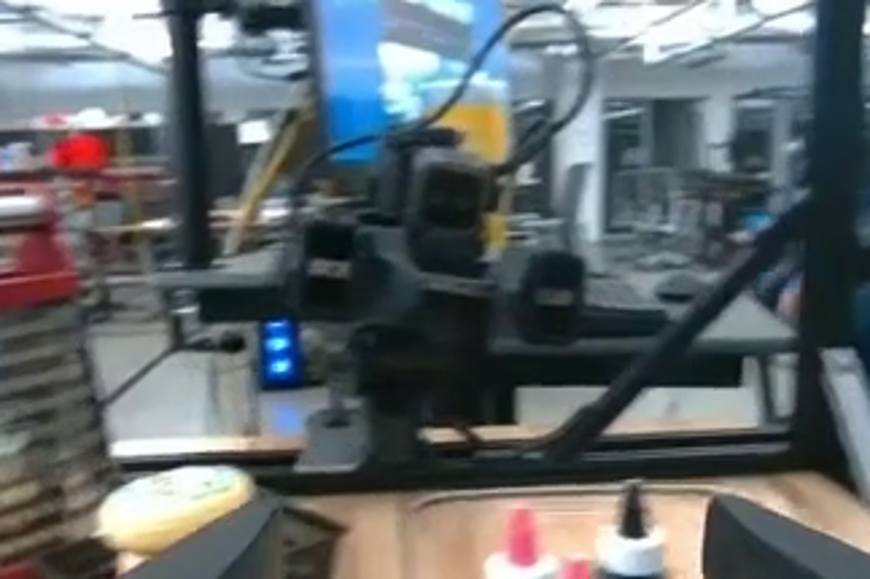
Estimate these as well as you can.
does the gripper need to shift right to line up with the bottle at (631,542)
yes
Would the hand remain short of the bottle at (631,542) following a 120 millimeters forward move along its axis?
yes
